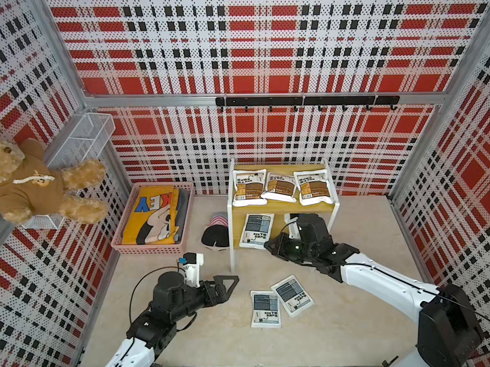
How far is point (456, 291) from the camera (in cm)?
46.4
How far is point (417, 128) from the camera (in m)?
1.030
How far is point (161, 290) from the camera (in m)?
0.582
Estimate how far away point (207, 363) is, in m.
0.817
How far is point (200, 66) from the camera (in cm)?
85.1
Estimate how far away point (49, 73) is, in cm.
78.1
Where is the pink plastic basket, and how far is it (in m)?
(116, 242), 1.015 m
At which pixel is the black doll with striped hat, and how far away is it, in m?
(216, 236), 0.989 m
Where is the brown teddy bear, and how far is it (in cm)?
(18, 173), 54.7 cm
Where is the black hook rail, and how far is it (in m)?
(247, 102), 0.905 m
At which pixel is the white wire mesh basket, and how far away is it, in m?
(85, 133), 0.915 m
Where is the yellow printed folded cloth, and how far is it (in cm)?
(153, 218), 106.1 cm
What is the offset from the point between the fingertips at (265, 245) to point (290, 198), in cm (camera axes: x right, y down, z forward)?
6.5, -13.5, -9.7
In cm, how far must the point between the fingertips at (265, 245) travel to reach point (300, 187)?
20.6
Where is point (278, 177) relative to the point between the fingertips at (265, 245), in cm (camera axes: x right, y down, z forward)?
3.7, -20.0, -5.1
